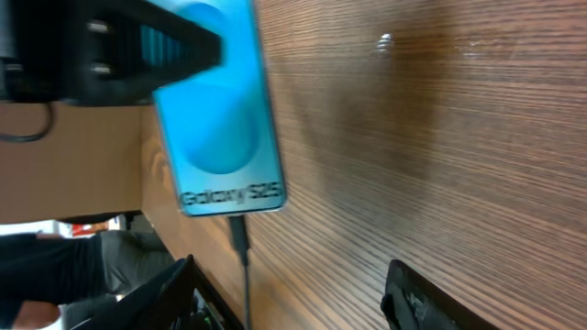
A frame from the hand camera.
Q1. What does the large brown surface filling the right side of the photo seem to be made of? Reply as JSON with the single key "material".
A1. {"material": "wood"}

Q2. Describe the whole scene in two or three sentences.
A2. A bright blue rectangular item labelled "Galaxy S25" is seen beside blurry black mechanical parts, with a black cable running from its lower end. Behind it is a brown wood-grain surface, and dark gripper tips show along the bottom edge. The lower left corner is a blurry background with dark and pale shapes.

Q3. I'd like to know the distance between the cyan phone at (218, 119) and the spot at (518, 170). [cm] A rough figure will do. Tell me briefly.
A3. Close to 16 cm.

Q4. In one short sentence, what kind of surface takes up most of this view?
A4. Most of the view is a brown tabletop with visible wood grain.

